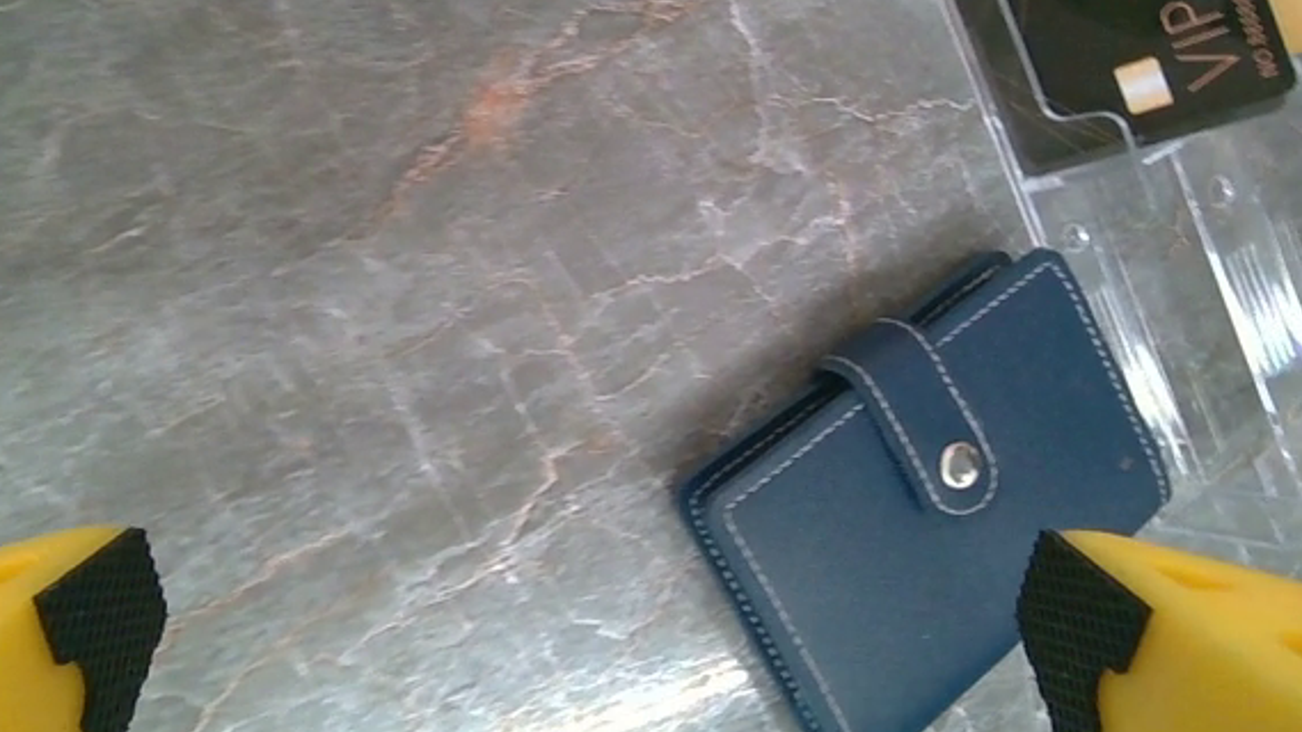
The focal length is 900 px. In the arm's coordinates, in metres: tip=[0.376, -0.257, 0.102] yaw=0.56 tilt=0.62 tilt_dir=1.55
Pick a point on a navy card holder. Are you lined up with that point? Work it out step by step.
Navy card holder: pixel (870, 522)
Where the gripper would land if lowered straight down: (428, 442)
Gap right in the picture: about 0.087 m
Gap up in the picture: about -0.019 m
Picture right, in the arm's axes = (cos(yaw), sin(yaw)) = (cos(0.56), sin(0.56)) = (0.847, 0.531)
Picture up, in the arm's axes = (-sin(yaw), cos(yaw)) = (-0.531, 0.847)
Move = gap right * picture right + gap up * picture up = 0.087 * (0.847, 0.531) + (-0.019) * (-0.531, 0.847) = (0.084, 0.030) m
New position = tip + move = (0.376, -0.257) + (0.084, 0.030) = (0.460, -0.227) m
Distance to move = sqrt(0.084^2 + 0.030^2) = 0.089 m
Lined up (within 0.02 m)? 0.089 >= 0.02, so no
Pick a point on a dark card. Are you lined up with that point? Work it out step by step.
Dark card: pixel (1140, 12)
Where the gripper would land if lowered straight down: (428, 442)
Gap right in the picture: about 0.150 m
Gap up in the picture: about 0.088 m
Picture right, in the arm's axes = (cos(yaw), sin(yaw)) = (cos(0.56), sin(0.56)) = (0.847, 0.531)
Picture up, in the arm's axes = (-sin(yaw), cos(yaw)) = (-0.531, 0.847)
Move = gap right * picture right + gap up * picture up = 0.150 * (0.847, 0.531) + 0.088 * (-0.531, 0.847) = (0.080, 0.154) m
New position = tip + move = (0.376, -0.257) + (0.080, 0.154) = (0.456, -0.103) m
Distance to move = sqrt(0.080^2 + 0.154^2) = 0.174 m
Lined up (within 0.02 m)? 0.174 >= 0.02, so no
